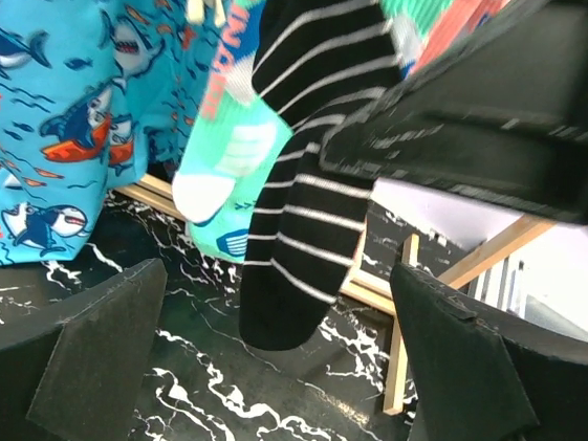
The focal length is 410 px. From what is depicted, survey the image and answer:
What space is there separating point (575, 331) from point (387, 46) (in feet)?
2.466

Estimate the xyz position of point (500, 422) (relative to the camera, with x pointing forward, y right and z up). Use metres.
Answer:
(0.078, 0.040, -0.039)

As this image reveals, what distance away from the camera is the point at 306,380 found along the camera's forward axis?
47.8 centimetres

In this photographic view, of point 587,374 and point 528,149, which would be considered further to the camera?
point 528,149

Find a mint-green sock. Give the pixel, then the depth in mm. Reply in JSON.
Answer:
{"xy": [231, 167], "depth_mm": 300}

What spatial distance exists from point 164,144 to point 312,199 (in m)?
0.381

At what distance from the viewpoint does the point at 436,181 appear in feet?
0.430

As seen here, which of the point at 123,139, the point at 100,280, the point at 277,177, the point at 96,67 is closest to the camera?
the point at 277,177

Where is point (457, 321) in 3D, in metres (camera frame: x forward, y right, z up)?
(0.097, 0.039, -0.024)

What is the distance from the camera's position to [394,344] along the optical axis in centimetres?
53.8

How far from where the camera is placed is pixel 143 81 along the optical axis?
1.270ft

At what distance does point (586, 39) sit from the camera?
110mm

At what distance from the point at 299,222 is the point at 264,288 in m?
0.032

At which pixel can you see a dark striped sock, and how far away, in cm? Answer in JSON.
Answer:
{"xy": [303, 208], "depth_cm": 14.4}

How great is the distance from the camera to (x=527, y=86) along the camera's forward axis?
0.116 meters

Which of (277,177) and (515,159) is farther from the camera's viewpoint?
(277,177)

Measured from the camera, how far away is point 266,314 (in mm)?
162

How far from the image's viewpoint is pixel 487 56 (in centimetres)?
11.7

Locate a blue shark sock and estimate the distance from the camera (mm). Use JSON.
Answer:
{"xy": [62, 104], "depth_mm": 297}

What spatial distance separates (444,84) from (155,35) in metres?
0.313
